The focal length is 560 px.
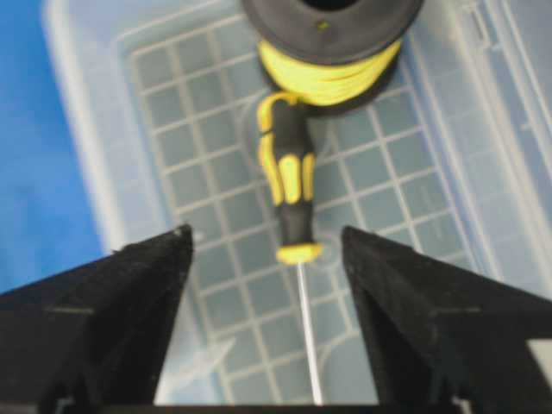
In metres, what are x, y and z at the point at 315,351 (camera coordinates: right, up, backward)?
(0.025, -0.079, -0.324)

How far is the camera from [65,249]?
34.8cm

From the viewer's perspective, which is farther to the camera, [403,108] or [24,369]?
[403,108]

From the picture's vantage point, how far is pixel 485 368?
0.082m

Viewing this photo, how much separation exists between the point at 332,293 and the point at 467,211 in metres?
0.088

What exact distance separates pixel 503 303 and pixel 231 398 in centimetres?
26.9

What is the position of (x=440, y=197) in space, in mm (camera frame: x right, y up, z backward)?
(94, 10, -315)

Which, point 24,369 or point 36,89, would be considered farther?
point 36,89

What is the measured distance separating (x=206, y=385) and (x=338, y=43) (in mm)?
208

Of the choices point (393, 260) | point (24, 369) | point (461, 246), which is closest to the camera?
point (24, 369)

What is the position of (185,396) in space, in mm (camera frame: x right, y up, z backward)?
(-52, -108, -333)

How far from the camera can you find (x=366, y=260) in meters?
0.137

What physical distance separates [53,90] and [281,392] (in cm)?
23.5

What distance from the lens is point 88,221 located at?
0.345 metres

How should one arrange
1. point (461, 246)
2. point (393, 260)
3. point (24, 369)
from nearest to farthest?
point (24, 369) → point (393, 260) → point (461, 246)

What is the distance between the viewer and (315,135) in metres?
0.329

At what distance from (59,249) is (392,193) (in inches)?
8.08

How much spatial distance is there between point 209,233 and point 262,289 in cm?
4.8

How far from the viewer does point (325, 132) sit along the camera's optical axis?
329 mm

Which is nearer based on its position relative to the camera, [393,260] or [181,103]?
[393,260]

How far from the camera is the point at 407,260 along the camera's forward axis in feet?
0.388

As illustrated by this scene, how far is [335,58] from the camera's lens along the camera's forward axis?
250mm

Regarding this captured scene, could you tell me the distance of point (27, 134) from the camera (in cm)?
35.6
